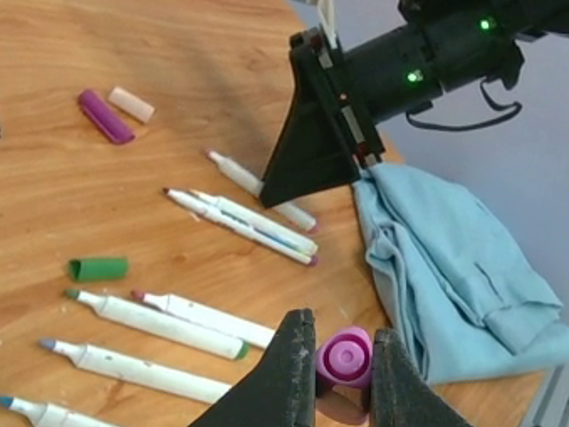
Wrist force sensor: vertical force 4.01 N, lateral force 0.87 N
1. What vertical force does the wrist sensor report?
The wrist sensor reports a vertical force of 4.01 N.
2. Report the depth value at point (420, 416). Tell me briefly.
Approximately 8.7 cm.
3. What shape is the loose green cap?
A short cylinder
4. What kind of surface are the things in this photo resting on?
They are resting on a wooden tabletop.
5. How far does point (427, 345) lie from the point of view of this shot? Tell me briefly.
That's 51.0 cm.
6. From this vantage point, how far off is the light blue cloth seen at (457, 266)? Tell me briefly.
60.6 cm or so.
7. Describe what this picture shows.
Uncapped white markers and loose caps lie on a wooden table beside a light blue cloth, with a black robot gripper reaching in from the top right and another at the bottom holding something magenta.
